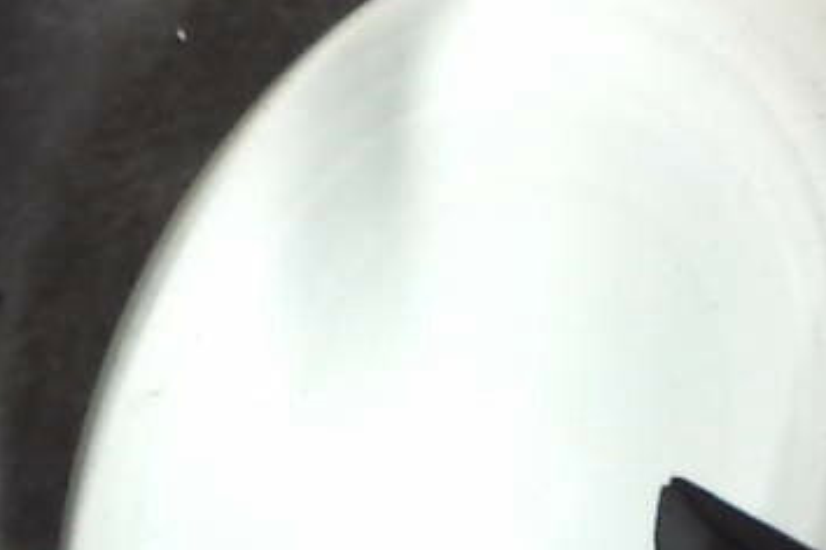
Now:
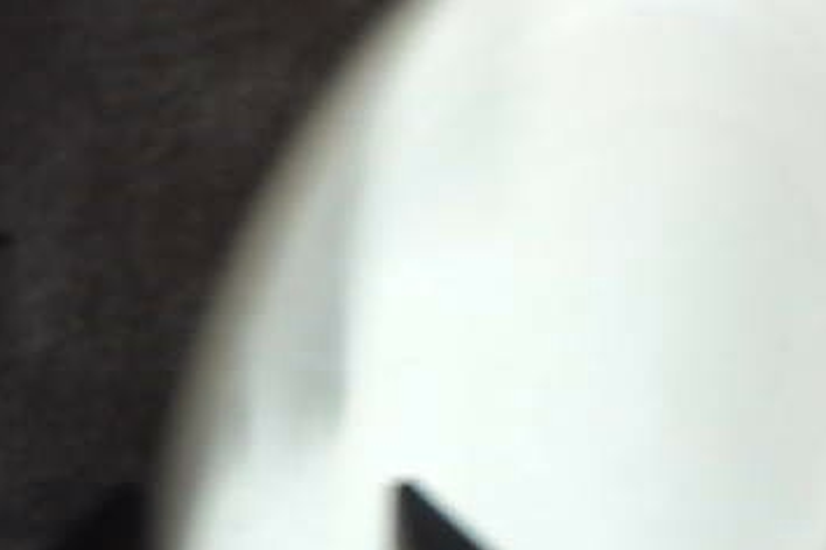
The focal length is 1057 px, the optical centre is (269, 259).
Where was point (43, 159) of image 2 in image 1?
[26, 234]
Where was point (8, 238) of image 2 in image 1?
[0, 296]
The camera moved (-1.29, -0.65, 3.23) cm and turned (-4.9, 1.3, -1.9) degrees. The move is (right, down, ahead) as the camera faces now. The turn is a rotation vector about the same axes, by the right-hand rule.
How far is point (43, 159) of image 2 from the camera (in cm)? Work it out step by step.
Same point in image 1: (26, 234)
Lens distortion: small
Without the rotation = (26, 234) rotated by (4.9, -1.3, 1.9) degrees = (2, 134)
Shift in x = 2 - 43 = -41 px
Pixels from centre = 2 - 269 = -267 px
Depth = (focal length * move right - pixels from centre * move ahead) / shift = (1057 * (-1.29) - (-267) * 3.23) / (-41) = (-1363.53 - (-862.41)) / (-41) = -501.12 / (-41) = 12.2 cm
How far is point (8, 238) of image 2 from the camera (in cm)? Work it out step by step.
Same point in image 1: (0, 296)
Lens distortion: small
Without the rotation = (0, 296) rotated by (4.9, -1.3, 1.9) degrees = (-26, 196)
Shift in y = 196 - 238 = -42 px
Pixels from centre = 196 - 259 = -63 px
Depth = (focal length * move down - pixels from centre * move ahead) / shift = (1057 * (-0.65) - (-63) * 3.23) / (-42) = (-687.05 - (-203.49)) / (-42) = -483.56 / (-42) = 11.5 cm
